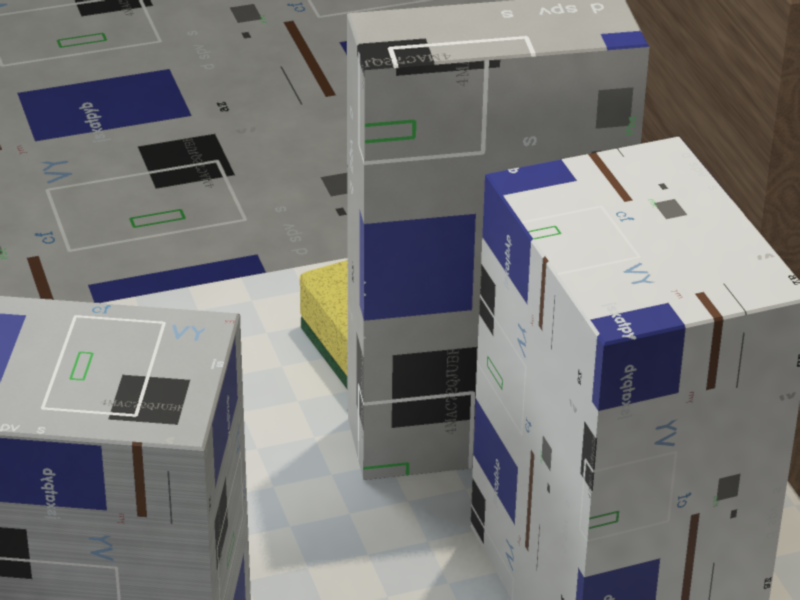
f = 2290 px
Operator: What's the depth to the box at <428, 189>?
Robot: 78.5 cm
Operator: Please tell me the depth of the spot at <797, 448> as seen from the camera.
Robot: 181.9 cm
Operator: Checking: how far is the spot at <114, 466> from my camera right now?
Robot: 63.2 cm
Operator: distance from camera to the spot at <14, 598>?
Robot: 66.7 cm
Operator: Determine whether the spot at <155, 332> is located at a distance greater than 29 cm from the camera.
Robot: Yes
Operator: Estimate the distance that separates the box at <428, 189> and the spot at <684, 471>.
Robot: 13.8 cm
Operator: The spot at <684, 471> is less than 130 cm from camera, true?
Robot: Yes
